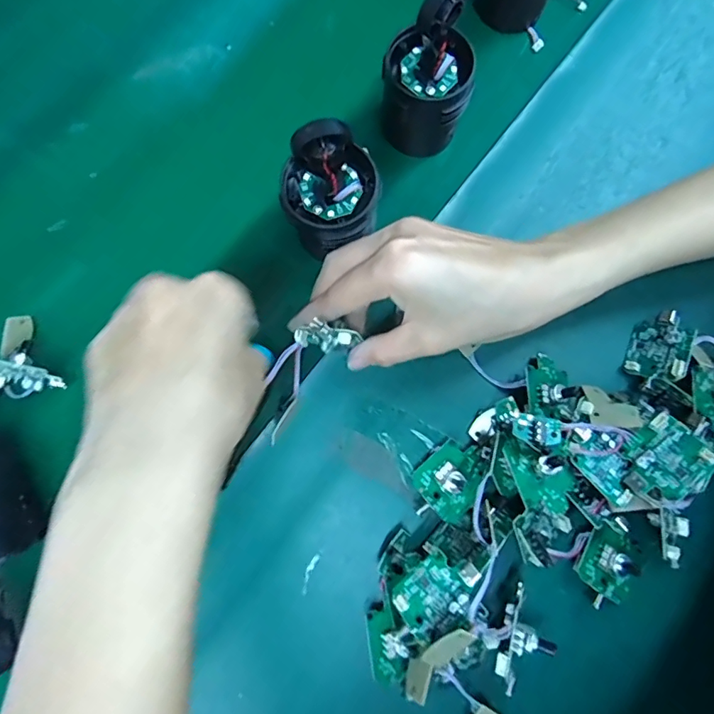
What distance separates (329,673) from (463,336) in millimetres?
234

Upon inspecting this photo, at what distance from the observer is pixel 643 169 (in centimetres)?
32.5

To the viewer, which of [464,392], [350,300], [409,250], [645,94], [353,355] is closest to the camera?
[409,250]

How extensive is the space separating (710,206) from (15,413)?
40.3 centimetres

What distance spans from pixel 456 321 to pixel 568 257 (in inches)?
2.34

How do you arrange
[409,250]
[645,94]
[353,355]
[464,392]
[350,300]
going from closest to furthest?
[409,250] → [350,300] → [353,355] → [464,392] → [645,94]

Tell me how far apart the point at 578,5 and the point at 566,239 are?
0.261 m

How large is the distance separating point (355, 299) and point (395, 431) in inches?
3.91

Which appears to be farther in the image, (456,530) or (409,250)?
(456,530)

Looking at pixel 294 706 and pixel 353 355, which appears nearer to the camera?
pixel 353 355

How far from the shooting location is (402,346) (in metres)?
0.248

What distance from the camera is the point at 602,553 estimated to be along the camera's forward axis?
28.3cm

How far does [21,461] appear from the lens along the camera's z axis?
0.947 ft

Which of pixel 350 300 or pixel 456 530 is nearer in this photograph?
pixel 350 300

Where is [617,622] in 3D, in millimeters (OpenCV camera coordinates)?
(146, 146, 282)

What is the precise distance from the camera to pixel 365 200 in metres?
0.267

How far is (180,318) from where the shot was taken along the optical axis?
0.193m

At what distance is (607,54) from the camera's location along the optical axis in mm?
340

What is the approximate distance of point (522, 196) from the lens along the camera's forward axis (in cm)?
32.1

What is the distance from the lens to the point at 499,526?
282 millimetres

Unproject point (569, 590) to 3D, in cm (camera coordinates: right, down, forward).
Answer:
(12.3, 13.2, 28.9)

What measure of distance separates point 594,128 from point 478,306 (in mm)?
215

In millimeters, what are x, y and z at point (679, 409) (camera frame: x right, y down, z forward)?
(200, 30, 296)
